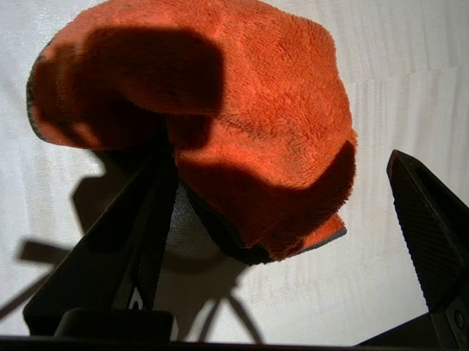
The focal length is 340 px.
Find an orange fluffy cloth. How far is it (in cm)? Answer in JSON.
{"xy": [182, 59], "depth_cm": 12.4}
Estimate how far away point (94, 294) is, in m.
0.064
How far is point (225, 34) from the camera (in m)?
0.128
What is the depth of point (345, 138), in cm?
14.8
